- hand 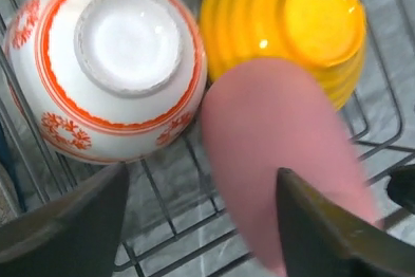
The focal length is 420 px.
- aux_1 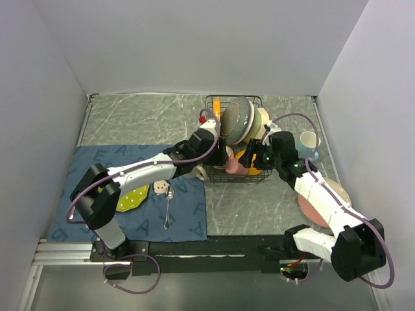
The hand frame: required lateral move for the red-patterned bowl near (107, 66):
left
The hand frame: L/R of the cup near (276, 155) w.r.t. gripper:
right
